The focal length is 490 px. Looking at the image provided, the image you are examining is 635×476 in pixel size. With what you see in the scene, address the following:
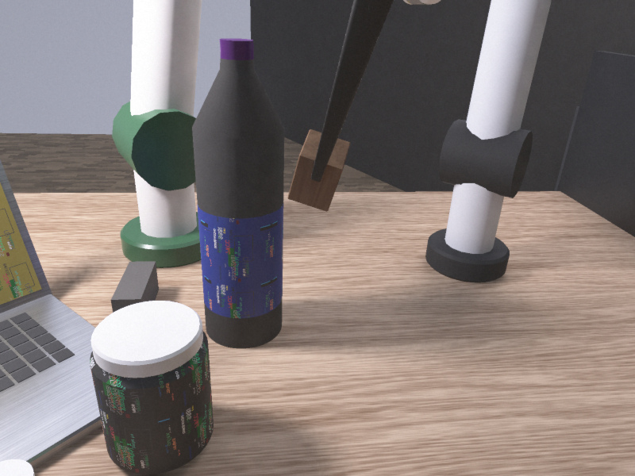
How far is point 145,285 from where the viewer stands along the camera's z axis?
1.850 feet

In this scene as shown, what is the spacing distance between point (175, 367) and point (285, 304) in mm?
269

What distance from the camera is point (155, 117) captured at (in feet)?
1.974

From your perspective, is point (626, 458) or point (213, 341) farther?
point (213, 341)

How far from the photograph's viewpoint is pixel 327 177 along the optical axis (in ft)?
0.962

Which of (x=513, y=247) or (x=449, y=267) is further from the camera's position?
(x=513, y=247)

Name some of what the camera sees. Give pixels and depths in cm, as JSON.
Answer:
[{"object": "jar", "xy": [152, 385], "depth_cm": 34.7}, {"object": "bottle", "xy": [240, 202], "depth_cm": 46.1}, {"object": "block", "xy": [329, 178], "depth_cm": 29.3}]

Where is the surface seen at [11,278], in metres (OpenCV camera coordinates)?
(-0.353, 0.046, 0.564)

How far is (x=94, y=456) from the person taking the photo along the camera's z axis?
0.402 meters

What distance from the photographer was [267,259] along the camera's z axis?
0.500m

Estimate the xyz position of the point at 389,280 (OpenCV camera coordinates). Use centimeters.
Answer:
(10.0, 5.9, 68.1)

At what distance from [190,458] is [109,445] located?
0.063m

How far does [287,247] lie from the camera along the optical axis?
29.94 inches

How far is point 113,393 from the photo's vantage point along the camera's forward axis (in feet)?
1.146

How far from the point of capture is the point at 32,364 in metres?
0.479

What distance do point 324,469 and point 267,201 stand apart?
0.242 meters

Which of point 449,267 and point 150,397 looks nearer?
point 150,397

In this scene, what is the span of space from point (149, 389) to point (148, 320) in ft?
0.194
